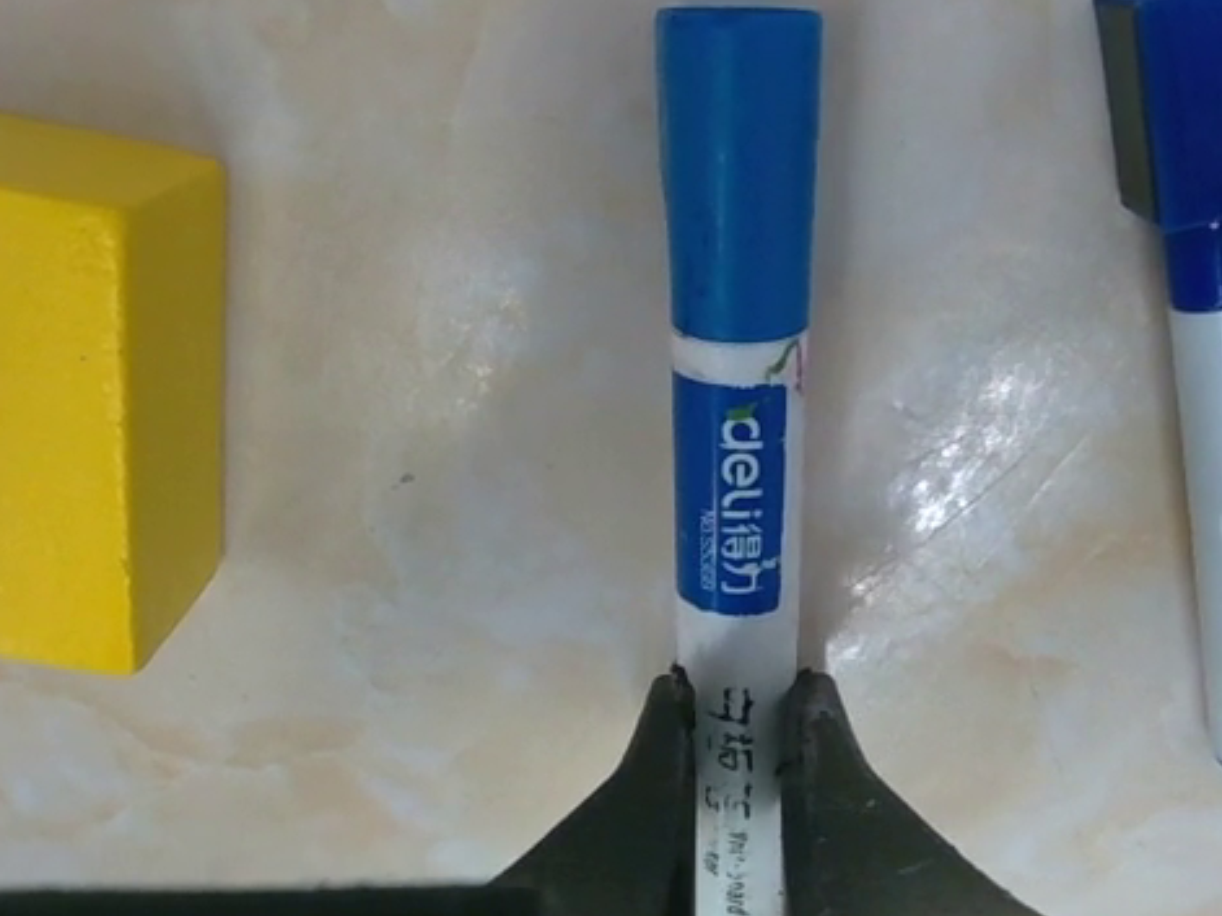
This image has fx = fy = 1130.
| the light blue cap near (738, 50) size along longest axis (cm) | 3.0 |
| width (the light blue cap near (738, 50)) (cm) | 1.5 |
| camera-to-blue pen near (1181, 24) distance (cm) | 10.4 |
| the light blue cap near (738, 50) z distance from camera (cm) | 10.1 |
